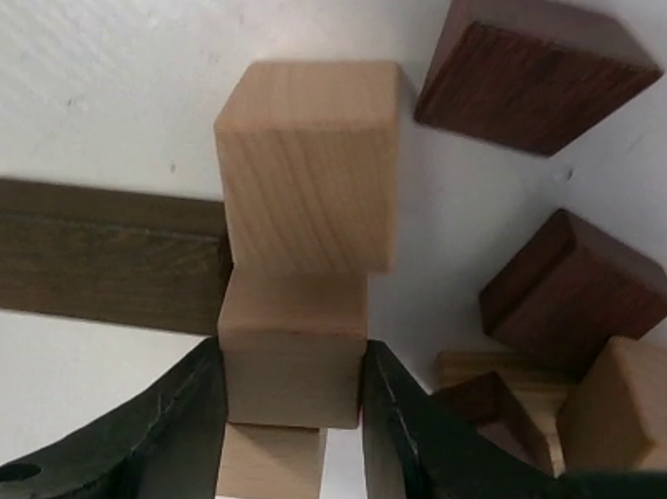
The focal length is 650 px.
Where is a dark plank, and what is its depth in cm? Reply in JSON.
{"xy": [98, 251], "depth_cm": 14.3}
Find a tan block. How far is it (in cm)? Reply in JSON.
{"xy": [292, 344], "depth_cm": 12.3}
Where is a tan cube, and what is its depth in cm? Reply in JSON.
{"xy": [313, 161], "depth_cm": 10.6}
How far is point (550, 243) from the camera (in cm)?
13.5
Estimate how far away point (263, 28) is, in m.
0.123
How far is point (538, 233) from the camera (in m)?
0.140
